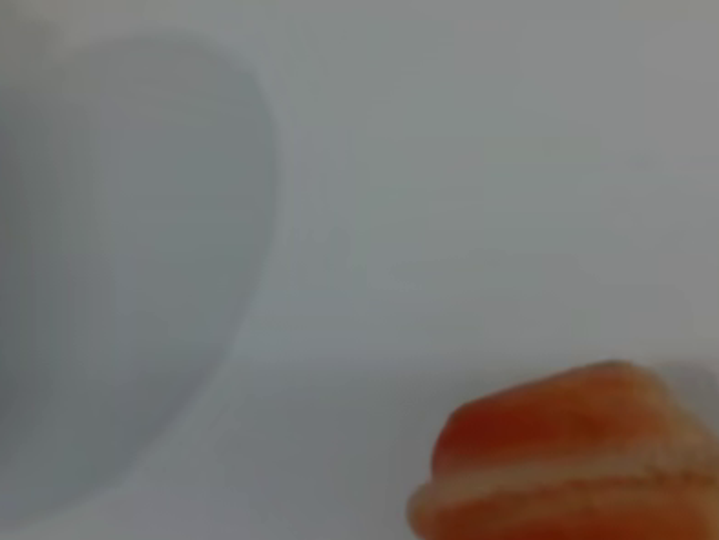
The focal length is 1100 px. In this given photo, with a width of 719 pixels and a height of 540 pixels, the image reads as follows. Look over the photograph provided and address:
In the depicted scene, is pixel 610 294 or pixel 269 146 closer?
pixel 610 294

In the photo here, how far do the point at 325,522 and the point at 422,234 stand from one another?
0.247 ft

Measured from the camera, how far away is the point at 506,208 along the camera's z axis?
0.274m

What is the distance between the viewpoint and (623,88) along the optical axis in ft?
0.896

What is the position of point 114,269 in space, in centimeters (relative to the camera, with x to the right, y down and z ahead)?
(-7.4, 0.0, 33.6)

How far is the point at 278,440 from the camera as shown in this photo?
0.916 ft

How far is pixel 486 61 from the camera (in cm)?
29.7

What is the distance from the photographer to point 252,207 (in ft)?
1.037

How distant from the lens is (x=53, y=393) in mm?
324

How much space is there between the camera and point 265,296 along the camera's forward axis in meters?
0.302

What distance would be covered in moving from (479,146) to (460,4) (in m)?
0.049

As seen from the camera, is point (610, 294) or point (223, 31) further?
point (223, 31)

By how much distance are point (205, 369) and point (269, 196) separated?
0.052 m

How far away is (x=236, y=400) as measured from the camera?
0.291 meters

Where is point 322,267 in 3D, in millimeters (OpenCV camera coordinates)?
(-10, -1, 296)

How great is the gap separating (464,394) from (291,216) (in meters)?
0.079

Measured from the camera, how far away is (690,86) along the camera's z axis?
0.265 metres

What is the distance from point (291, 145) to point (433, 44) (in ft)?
0.163

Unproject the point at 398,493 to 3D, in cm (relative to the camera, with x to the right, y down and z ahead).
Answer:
(0.9, 5.1, 25.7)

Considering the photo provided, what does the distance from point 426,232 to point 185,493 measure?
9.1 cm
